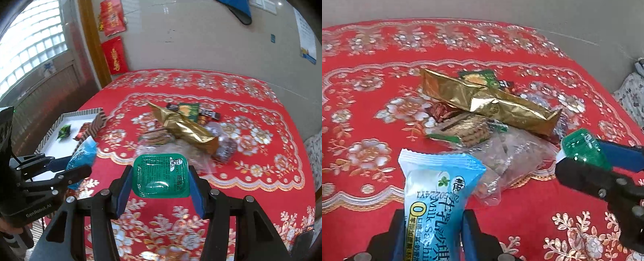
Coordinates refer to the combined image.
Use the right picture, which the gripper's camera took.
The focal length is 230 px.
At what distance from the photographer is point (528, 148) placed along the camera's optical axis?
0.24m

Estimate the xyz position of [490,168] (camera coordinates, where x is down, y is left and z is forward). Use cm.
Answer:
(3.5, -0.8, 21.0)

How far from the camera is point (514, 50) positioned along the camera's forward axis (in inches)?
20.88

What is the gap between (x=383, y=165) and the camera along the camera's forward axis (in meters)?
0.21

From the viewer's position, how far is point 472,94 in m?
0.26

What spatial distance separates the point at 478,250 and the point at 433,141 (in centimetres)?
18.6

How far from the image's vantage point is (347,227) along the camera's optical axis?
157mm

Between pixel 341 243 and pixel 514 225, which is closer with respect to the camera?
pixel 341 243

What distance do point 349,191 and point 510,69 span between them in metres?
0.37

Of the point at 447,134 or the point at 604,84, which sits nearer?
the point at 447,134

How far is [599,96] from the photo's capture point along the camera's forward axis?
473mm

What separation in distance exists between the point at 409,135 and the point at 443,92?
65 millimetres

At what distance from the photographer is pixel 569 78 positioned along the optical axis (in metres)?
0.49

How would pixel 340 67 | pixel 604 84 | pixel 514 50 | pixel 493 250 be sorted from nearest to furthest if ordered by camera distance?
1. pixel 493 250
2. pixel 340 67
3. pixel 514 50
4. pixel 604 84

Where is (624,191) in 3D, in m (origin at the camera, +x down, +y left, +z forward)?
(0.028, -0.076, 0.098)

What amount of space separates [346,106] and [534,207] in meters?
0.27

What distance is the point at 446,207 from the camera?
0.10 m
